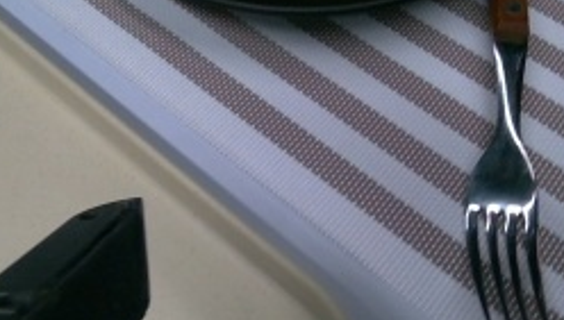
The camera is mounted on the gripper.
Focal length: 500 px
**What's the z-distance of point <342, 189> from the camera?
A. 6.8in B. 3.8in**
A.

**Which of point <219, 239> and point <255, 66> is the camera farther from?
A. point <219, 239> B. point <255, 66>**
B.

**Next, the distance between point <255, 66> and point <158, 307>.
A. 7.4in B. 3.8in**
B.

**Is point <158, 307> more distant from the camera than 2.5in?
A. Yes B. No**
A.

